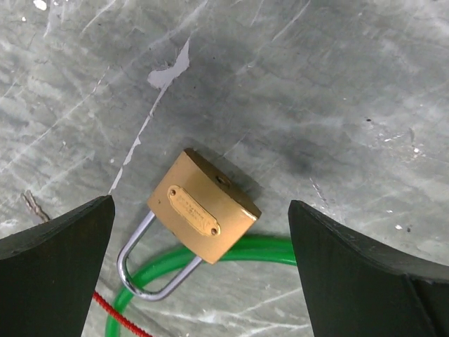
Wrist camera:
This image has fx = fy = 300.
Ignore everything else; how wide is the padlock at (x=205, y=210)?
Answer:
0.051 m.
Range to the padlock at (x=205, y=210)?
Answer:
0.170 m.
